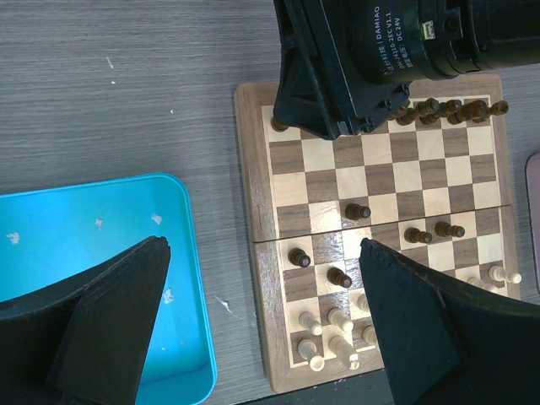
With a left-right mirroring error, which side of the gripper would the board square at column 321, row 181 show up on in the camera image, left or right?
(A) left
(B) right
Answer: (A)
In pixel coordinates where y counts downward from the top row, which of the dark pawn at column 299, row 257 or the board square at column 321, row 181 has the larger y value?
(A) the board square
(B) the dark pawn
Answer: (B)
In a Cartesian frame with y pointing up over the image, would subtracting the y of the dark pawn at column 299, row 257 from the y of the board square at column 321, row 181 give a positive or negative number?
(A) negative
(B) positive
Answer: (B)
